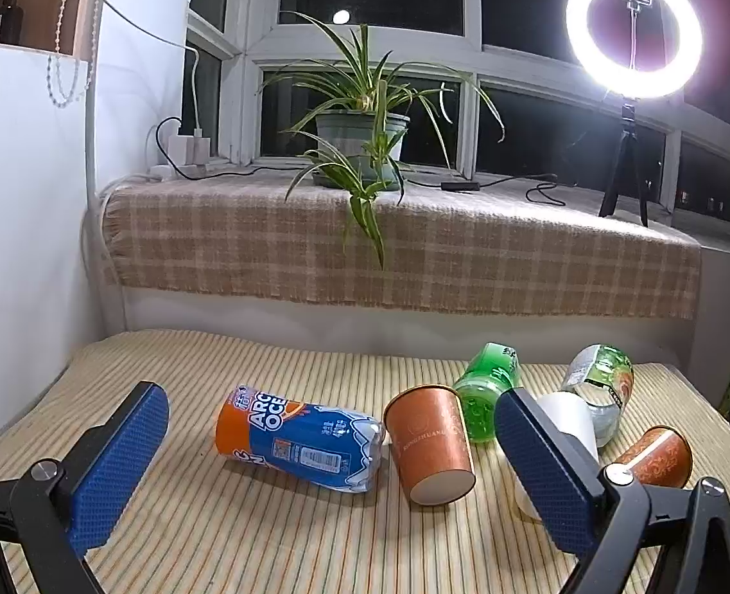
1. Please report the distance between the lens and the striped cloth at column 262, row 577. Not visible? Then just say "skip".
19.8 cm.
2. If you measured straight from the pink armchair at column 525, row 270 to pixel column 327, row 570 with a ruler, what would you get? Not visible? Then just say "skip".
skip
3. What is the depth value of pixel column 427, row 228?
47.1 cm.
